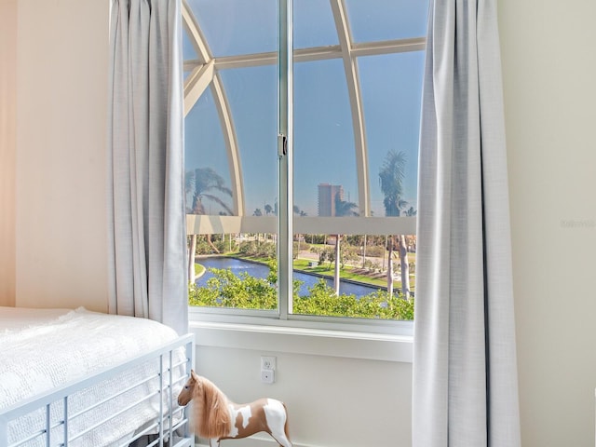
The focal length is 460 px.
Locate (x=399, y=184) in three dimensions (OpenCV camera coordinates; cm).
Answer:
(45, -17, 204)

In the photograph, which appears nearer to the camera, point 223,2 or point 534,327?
point 534,327

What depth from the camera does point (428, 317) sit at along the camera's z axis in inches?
69.6

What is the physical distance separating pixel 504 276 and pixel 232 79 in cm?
152

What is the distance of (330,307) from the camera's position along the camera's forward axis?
2143 mm

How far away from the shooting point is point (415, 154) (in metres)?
2.03

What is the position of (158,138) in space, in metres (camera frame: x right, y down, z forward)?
(-0.64, -0.39, 2.11)

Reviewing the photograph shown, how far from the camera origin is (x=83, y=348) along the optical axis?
150 cm

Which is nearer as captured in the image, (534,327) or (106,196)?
(534,327)

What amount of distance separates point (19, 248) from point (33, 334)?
1.01 m

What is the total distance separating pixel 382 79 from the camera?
2.05 meters

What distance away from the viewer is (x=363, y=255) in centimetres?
210

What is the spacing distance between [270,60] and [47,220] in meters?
1.41

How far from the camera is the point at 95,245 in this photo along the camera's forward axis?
230 centimetres

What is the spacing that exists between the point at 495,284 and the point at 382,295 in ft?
1.77

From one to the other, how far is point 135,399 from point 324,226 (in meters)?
1.06

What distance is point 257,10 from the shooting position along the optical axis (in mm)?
2207

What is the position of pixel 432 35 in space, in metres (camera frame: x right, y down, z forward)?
(0.53, -0.73, 1.79)

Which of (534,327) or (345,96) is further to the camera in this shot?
(345,96)

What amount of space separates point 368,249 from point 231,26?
1.27 meters

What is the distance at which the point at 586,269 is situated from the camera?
1.72m
